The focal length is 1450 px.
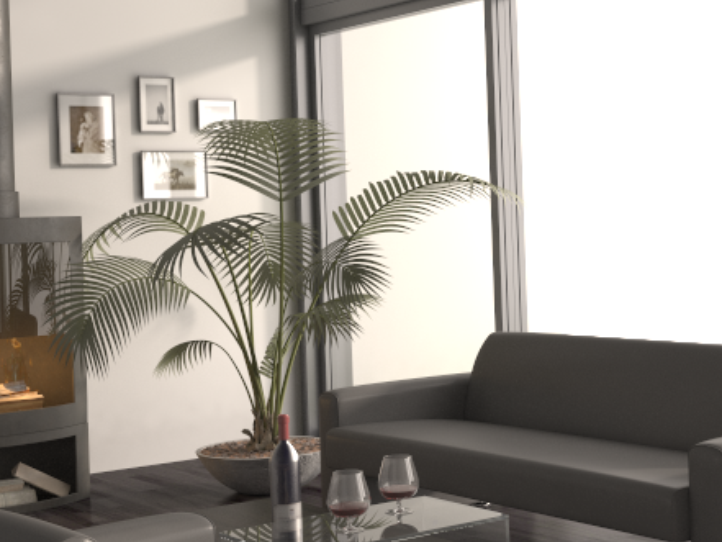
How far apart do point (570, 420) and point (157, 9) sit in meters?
3.33

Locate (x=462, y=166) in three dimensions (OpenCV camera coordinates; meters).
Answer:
(0.59, -0.61, 8.40)

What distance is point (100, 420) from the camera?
23.7 feet

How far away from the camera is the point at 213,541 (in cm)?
326

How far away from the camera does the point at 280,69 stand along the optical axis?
305 inches

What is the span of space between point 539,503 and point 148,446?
3366mm

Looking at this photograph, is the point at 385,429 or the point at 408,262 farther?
the point at 408,262

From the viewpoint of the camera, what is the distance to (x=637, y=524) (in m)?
4.03

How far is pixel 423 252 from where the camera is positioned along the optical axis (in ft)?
27.1

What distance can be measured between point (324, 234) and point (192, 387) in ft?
3.43

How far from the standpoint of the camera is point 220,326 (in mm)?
7563

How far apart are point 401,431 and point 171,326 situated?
2497 millimetres

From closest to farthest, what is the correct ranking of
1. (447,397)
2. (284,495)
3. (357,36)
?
(284,495), (447,397), (357,36)

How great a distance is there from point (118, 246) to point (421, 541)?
3468mm

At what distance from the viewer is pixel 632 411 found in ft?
16.3

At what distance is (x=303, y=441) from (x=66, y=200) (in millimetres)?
1657

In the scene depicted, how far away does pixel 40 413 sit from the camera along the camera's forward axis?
6.31m

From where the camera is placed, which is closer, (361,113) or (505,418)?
(505,418)

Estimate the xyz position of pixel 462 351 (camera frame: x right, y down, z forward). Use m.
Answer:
(0.59, 0.46, 8.41)

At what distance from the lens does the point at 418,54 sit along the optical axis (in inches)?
324

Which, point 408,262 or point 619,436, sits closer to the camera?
point 619,436

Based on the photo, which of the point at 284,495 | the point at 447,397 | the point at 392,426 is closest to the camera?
the point at 284,495

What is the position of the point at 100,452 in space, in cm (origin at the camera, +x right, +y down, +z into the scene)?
(-125, 88, 722)
